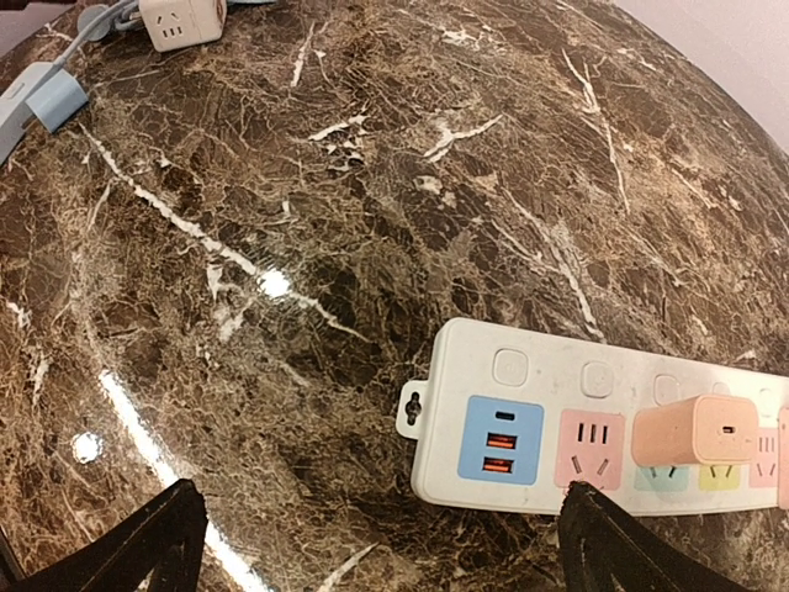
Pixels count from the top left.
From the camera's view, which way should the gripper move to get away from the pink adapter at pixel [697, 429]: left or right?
left
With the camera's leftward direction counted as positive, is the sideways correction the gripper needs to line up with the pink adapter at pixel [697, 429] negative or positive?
negative
